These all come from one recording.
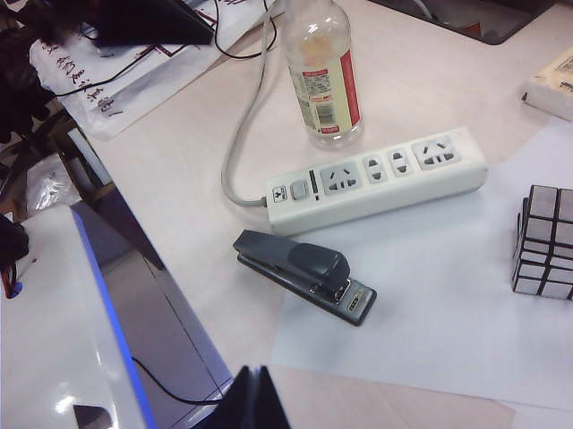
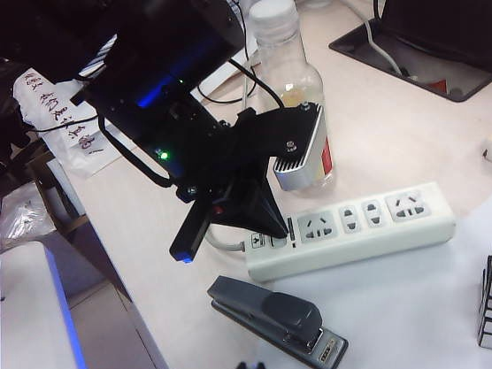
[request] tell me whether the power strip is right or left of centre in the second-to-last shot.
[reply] right
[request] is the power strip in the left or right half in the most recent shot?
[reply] right
